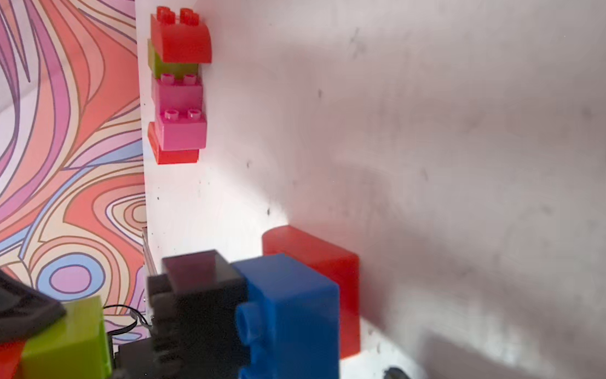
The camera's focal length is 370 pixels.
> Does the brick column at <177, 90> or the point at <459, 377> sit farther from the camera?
the brick column at <177, 90>
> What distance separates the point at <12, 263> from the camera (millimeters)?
approx. 619 mm
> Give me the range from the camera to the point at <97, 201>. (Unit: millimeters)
approx. 667 mm
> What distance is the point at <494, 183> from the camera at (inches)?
approx. 3.2 in
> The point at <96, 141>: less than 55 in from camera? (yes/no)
yes
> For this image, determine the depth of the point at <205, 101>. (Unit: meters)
approx. 0.267 m
